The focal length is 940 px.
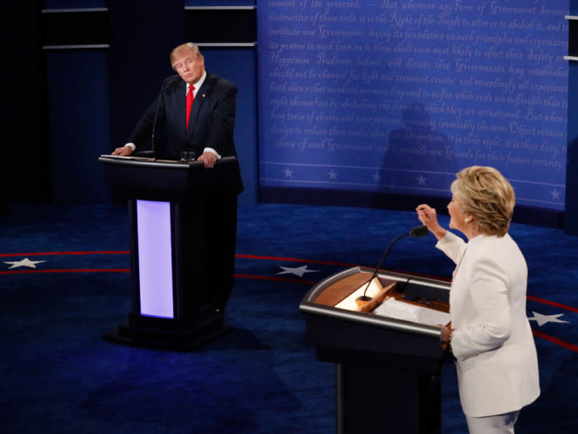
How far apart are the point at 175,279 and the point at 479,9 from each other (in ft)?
16.4

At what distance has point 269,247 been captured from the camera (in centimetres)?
843

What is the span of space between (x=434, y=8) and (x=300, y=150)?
211cm

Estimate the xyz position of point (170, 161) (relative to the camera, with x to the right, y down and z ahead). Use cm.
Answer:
(-70, -33, 554)

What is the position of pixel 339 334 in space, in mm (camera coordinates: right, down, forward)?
(172, 402, 3222)

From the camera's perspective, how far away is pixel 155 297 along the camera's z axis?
5.89 meters

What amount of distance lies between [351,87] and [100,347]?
5.06 metres

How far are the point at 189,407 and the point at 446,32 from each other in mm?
5829

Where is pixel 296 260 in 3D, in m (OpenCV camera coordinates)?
(0.06, 0.37, 7.97)

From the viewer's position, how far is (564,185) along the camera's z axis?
9.09 metres

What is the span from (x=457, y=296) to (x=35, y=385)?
302cm

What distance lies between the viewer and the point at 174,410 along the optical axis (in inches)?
191

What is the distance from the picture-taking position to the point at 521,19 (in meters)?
9.06

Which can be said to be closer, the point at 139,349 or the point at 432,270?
the point at 139,349

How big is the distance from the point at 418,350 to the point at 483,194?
564mm

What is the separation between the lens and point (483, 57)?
368 inches

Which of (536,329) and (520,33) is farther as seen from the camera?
(520,33)

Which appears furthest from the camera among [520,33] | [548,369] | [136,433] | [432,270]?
[520,33]

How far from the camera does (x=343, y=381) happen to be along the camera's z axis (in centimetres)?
337

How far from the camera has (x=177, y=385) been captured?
5.22 metres

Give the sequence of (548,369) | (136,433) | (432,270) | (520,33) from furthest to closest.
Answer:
(520,33)
(432,270)
(548,369)
(136,433)

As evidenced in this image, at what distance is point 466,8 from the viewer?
369 inches

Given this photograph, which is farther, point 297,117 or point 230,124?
point 297,117
